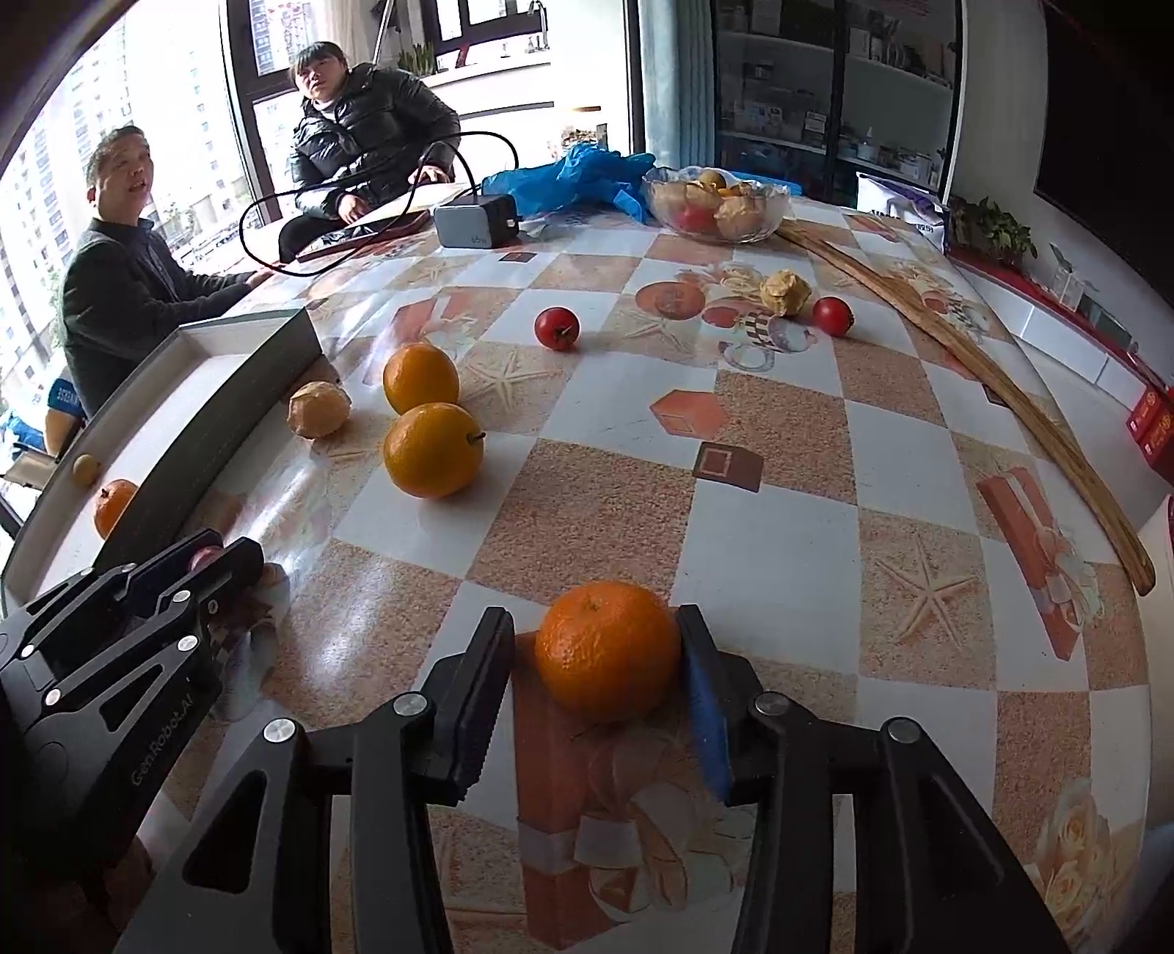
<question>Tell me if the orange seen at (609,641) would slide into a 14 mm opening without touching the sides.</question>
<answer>no</answer>
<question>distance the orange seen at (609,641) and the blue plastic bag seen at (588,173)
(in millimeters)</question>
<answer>425 mm or so.</answer>
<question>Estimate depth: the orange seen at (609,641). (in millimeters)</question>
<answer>Estimated at 98 mm.</answer>
